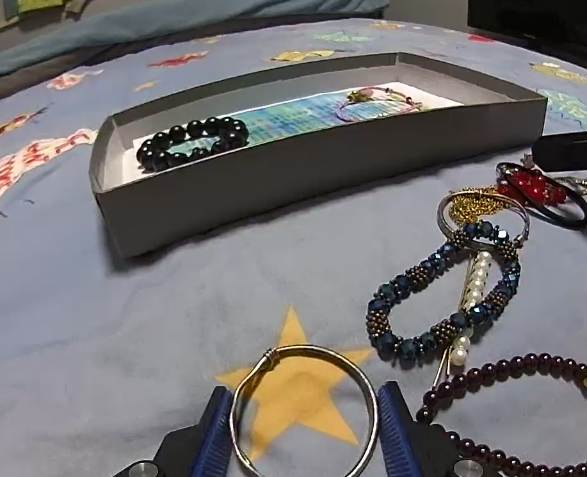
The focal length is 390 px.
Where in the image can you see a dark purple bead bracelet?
(519, 420)

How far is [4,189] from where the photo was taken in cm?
28.8

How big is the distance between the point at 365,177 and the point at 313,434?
0.451 ft

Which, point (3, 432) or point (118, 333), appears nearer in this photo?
point (3, 432)

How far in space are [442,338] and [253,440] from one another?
70 mm

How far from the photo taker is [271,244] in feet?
0.56

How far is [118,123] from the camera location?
30.7 cm

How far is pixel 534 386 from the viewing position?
107mm

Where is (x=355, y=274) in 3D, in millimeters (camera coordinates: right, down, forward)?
(24, 14, 151)

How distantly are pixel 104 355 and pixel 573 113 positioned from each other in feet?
1.53

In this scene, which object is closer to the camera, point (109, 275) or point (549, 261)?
point (549, 261)

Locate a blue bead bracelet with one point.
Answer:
(442, 292)

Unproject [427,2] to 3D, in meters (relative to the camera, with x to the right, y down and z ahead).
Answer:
(0.717, -1.355, 1.843)

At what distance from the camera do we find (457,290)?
0.14 meters

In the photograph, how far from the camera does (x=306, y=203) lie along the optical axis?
195 millimetres

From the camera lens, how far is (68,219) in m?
0.22

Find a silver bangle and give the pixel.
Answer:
[308,349]

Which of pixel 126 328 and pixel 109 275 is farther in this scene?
pixel 109 275

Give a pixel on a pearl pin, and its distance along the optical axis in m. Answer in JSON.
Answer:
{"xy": [475, 287], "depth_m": 0.139}

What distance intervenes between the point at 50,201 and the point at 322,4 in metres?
1.18

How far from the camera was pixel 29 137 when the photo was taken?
429 millimetres

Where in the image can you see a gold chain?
(478, 200)
